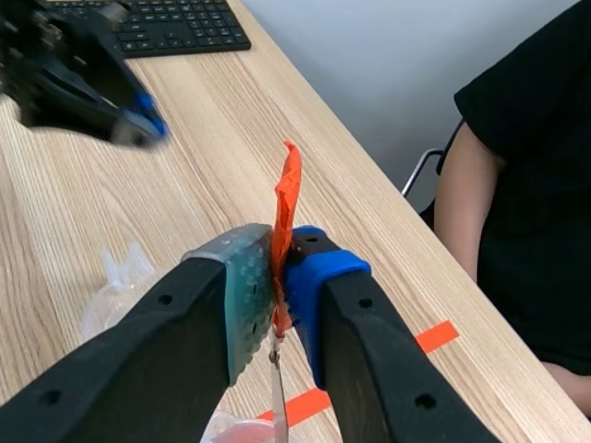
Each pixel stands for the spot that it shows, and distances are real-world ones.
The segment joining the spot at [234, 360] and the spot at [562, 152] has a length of 609 mm.
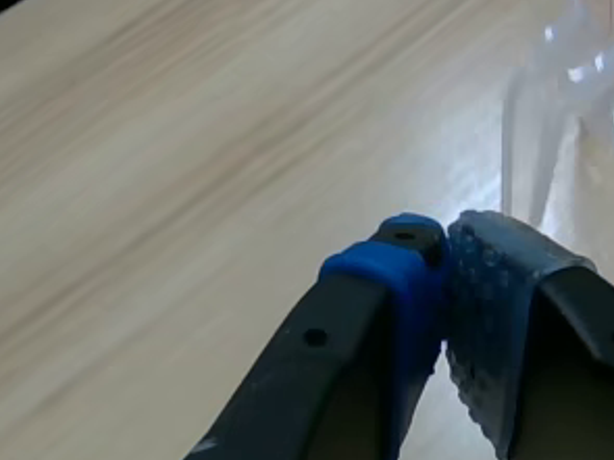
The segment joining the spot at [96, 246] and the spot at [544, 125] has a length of 211 mm.
